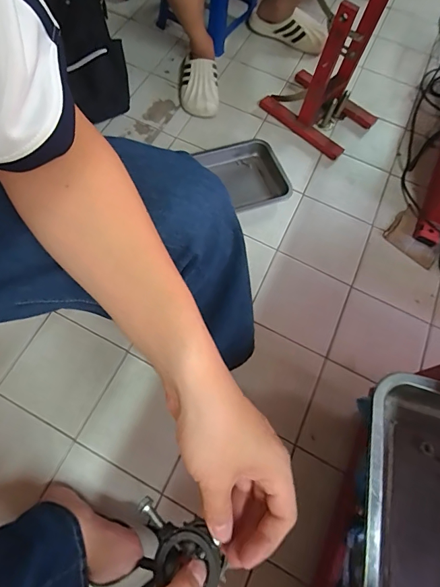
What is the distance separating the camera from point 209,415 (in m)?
0.292

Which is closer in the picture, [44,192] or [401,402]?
[44,192]

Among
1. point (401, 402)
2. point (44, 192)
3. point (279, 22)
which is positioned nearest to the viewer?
point (44, 192)

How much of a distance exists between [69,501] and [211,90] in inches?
40.44

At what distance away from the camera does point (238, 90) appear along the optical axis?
3.862ft

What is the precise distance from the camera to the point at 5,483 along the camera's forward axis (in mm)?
759

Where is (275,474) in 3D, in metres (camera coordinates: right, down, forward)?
(0.039, 0.130, 0.310)

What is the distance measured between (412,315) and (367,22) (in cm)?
74.9

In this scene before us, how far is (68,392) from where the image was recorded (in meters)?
0.836

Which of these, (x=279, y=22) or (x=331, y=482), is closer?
(x=331, y=482)

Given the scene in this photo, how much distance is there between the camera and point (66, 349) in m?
0.860

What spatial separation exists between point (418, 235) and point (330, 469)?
60.3 centimetres

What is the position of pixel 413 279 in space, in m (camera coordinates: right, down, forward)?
(0.467, -0.039, 1.005)

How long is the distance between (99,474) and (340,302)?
2.106 feet

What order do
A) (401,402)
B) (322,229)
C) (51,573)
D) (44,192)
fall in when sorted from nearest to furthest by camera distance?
(44,192), (401,402), (51,573), (322,229)

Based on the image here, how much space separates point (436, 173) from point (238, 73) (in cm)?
65.1

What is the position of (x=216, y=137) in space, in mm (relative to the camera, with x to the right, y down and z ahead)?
(-11, -455, 1109)

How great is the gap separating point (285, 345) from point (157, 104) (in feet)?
2.531

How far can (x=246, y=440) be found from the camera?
0.299m

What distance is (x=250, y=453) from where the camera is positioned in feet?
0.984

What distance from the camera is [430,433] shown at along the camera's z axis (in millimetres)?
469

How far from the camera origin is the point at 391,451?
46.4cm

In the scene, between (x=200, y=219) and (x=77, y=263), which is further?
(x=200, y=219)
